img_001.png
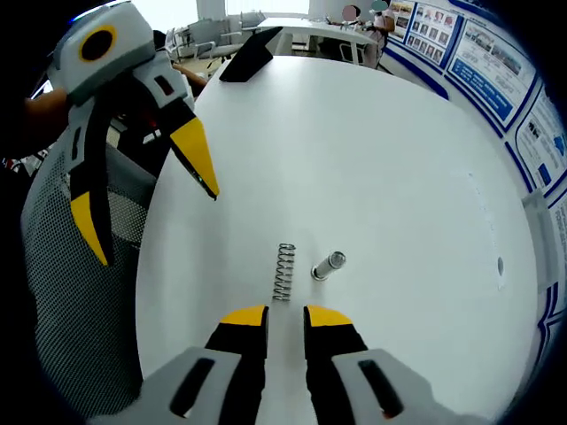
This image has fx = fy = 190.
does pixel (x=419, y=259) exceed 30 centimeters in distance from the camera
Nope.
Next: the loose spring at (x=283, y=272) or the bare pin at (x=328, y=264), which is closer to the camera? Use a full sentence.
The loose spring at (x=283, y=272) and the bare pin at (x=328, y=264) differ in depth, and the closer of them is the bare pin.
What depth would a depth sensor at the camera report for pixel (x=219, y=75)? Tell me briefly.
Pixel (x=219, y=75) has a depth from the camera of 35.4 centimeters.
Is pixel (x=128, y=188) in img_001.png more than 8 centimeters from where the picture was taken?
Yep.
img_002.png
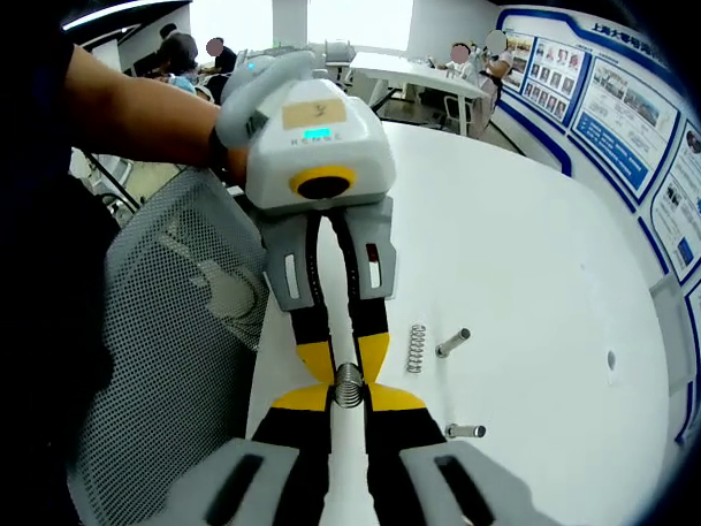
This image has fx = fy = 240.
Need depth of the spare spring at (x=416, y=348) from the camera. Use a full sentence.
The spare spring at (x=416, y=348) appears at a camera distance of 24.6 centimeters.
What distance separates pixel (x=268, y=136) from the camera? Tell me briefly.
The camera sees pixel (x=268, y=136) at a depth of 8.0 centimeters.
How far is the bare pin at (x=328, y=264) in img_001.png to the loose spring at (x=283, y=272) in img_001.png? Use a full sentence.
The actual distance between the bare pin at (x=328, y=264) in img_001.png and the loose spring at (x=283, y=272) in img_001.png is close to 6.1 centimeters.
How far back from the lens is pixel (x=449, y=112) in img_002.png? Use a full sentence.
Seen from the camera, pixel (x=449, y=112) in img_002.png lies at a depth of 186.2 centimeters.
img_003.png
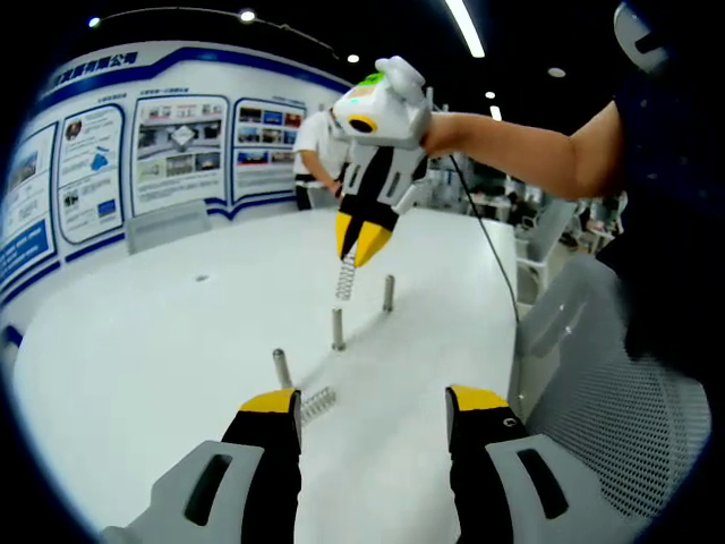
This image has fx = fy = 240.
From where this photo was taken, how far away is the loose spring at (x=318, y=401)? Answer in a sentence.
The distance from the camera to the loose spring at (x=318, y=401) comes out to 20.8 centimeters.
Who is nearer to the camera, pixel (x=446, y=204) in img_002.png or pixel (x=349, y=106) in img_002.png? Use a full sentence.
For pixel (x=446, y=204) in img_002.png versus pixel (x=349, y=106) in img_002.png, closer to the camera is pixel (x=349, y=106) in img_002.png.
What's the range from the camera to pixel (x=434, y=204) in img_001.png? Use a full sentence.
The image puts pixel (x=434, y=204) in img_001.png at a depth of 20.9 centimeters.
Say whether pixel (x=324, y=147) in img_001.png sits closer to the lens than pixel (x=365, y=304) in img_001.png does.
Nope.
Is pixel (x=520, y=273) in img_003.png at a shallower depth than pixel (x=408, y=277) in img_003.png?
Nope.
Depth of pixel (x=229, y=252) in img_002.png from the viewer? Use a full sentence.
Seen from the camera, pixel (x=229, y=252) in img_002.png lies at a depth of 25.7 centimeters.
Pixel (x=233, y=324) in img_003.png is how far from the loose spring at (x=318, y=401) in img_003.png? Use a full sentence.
As the crow flies, the loose spring at (x=318, y=401) in img_003.png to pixel (x=233, y=324) in img_003.png is 19.3 centimeters.
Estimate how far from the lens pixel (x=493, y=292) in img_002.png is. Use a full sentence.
The camera is separated from pixel (x=493, y=292) in img_002.png by 29.4 centimeters.
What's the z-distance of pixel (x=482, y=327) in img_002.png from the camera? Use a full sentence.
Measured from the camera, pixel (x=482, y=327) in img_002.png is 26.4 centimeters away.
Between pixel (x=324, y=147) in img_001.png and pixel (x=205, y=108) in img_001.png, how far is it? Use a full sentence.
Measured in 3D, the distance from pixel (x=205, y=108) in img_001.png to pixel (x=324, y=147) in img_001.png is 23.2 centimeters.
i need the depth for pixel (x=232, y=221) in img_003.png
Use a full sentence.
From where the picture was taken, pixel (x=232, y=221) in img_003.png is about 209.4 centimeters away.
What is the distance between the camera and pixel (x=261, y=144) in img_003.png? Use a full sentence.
In camera coordinates, pixel (x=261, y=144) in img_003.png has a depth of 204.4 centimeters.
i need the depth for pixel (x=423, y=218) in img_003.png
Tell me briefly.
Pixel (x=423, y=218) in img_003.png sits 127.6 centimeters from the camera.
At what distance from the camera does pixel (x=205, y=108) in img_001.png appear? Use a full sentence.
As far as I can tell, pixel (x=205, y=108) in img_001.png is 28.0 centimeters from the camera.
